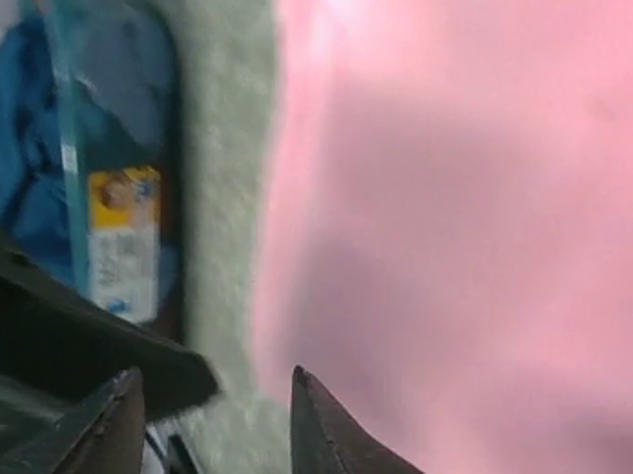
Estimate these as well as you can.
tcp to the pink fabric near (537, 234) along the approach axis, how far
Use centimetres.
4.5 centimeters.
teleop check: sideways distance from claw to the pink fabric (centimetres)?
Right: 7.8 centimeters.
